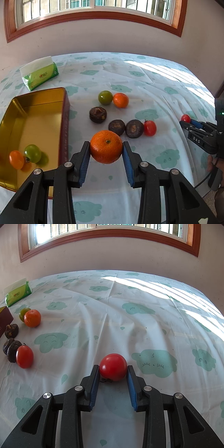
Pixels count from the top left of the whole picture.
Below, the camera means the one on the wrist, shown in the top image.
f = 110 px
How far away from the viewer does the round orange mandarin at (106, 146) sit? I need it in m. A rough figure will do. 0.10m
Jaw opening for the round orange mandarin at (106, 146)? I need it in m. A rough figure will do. 0.03m
